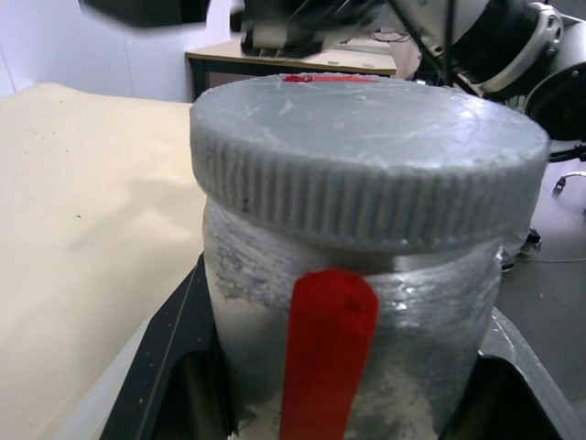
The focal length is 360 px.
The picture puts pixel (421, 28) at a depth of 23 cm.
Pixel (421, 37) and pixel (217, 373) sit about 25 cm from each other.
The actual distance between pixel (421, 28) and pixel (73, 279) is close to 30 cm.
The depth of pixel (514, 338) is 6 cm.
Of pixel (421, 37) and pixel (217, 373), the more distant from the viewpoint is pixel (421, 37).
For pixel (581, 105) versus pixel (21, 82), the deeper object is pixel (21, 82).
